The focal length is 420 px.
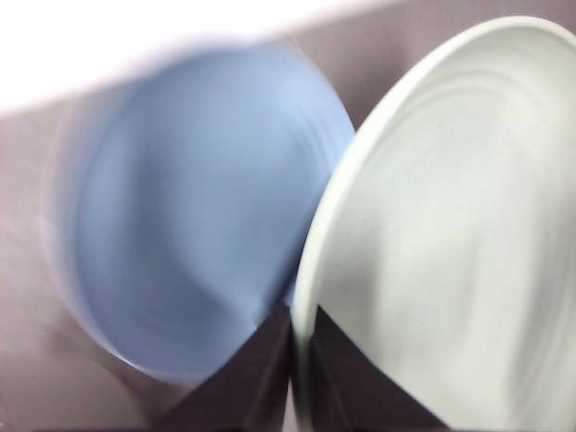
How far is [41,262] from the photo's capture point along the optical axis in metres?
0.489

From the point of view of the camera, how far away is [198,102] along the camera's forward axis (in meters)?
0.240

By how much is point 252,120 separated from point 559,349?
20.4cm

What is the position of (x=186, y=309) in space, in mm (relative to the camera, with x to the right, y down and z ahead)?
(-64, 59, 268)

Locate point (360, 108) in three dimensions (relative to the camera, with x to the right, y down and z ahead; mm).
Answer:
(63, -93, 365)

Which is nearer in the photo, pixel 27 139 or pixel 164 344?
pixel 164 344

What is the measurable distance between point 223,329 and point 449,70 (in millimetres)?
215

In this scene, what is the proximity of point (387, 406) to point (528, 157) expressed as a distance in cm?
14.0

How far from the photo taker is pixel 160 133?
0.767 feet

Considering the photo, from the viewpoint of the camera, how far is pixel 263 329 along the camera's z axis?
105 mm

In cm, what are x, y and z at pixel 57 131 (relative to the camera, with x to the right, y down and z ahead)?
(-30.4, -11.2, 56.5)

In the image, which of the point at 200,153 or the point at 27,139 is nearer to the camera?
the point at 200,153

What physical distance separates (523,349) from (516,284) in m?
0.031

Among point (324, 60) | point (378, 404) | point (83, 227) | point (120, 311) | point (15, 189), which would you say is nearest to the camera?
point (378, 404)

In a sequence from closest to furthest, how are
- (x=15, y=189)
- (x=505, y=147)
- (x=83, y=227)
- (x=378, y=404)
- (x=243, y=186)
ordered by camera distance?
(x=378, y=404) < (x=505, y=147) < (x=83, y=227) < (x=243, y=186) < (x=15, y=189)

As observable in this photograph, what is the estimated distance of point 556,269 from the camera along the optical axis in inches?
7.53

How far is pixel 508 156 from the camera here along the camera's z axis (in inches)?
6.51

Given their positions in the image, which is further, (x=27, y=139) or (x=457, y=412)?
(x=27, y=139)

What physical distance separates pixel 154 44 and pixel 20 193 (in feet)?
0.868

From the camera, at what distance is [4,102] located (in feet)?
2.096

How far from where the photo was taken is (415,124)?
5.39 inches

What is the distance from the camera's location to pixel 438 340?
0.532 feet

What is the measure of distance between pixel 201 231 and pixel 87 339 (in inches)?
8.88
